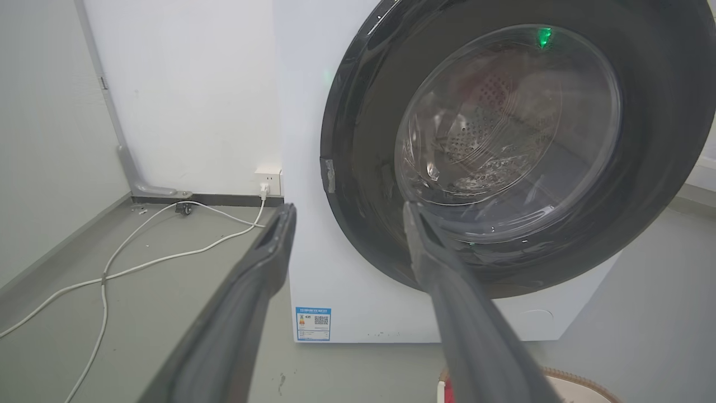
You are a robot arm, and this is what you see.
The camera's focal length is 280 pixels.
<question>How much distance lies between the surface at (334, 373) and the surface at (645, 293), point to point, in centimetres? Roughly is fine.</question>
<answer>about 96 centimetres</answer>
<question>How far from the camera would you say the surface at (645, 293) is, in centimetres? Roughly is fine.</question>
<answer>about 78 centimetres</answer>
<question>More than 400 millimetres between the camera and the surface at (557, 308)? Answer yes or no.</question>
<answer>yes</answer>
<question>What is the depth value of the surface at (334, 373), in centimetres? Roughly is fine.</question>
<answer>about 58 centimetres</answer>
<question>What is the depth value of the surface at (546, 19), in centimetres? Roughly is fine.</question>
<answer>about 29 centimetres</answer>
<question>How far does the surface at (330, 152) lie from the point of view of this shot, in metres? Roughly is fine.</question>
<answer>about 0.35 metres</answer>
